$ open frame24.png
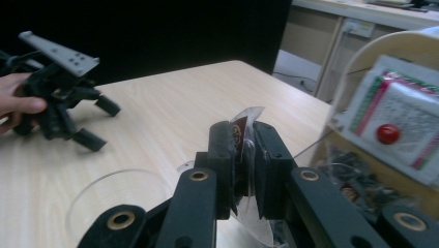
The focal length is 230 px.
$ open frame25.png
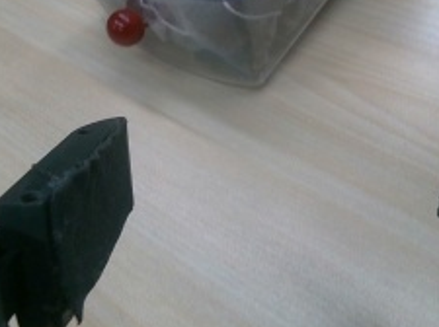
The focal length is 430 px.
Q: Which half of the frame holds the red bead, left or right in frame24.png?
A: right
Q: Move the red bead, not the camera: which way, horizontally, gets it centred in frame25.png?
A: right
